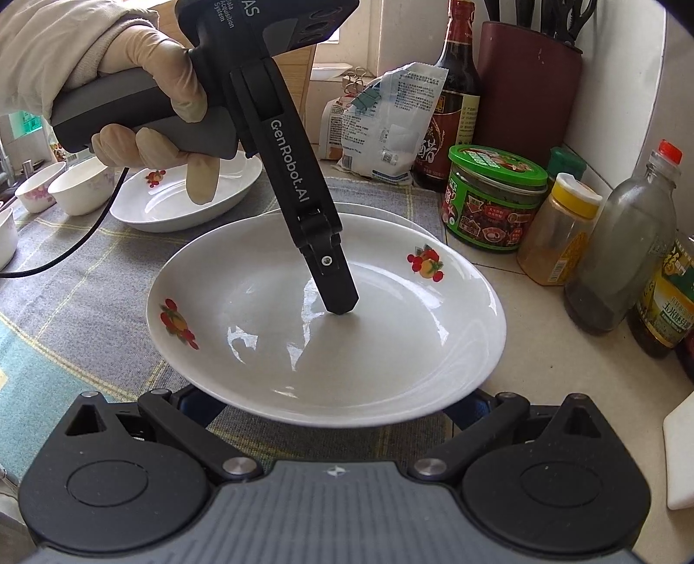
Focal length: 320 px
Q: Can you tell how far the spot at pixel column 290, row 286 is from the camera? Round it.
A: It's about 7 inches away.
Q: Along the camera's depth axis, how much farther is the spot at pixel column 80, row 267 than the spot at pixel column 272, row 39? Round it.
A: Around 5 inches, I think.
Q: Depth reading at the spot at pixel column 319, row 26? Round it.
A: Maybe 5 inches.
Q: Looking at this photo, is the spot at pixel column 401, row 439 farther from the camera than the spot at pixel column 479, row 432? (yes/no)
A: yes
Q: Between the spot at pixel column 80, row 267 and the spot at pixel column 272, row 39, how far is it? Round it.
A: About 11 inches.
